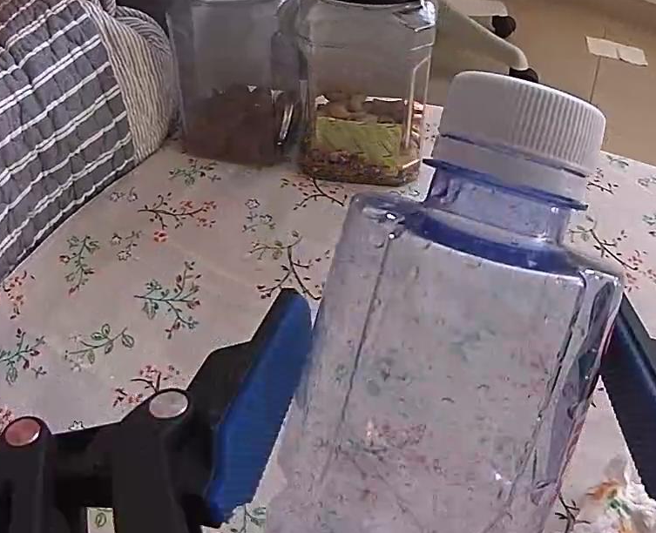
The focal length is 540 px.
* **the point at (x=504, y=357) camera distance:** 0.08 meters
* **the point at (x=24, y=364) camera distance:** 0.29 meters
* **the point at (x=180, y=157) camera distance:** 0.43 meters
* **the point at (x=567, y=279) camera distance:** 0.08 meters
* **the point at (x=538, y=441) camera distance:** 0.09 meters
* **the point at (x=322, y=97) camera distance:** 0.38 meters
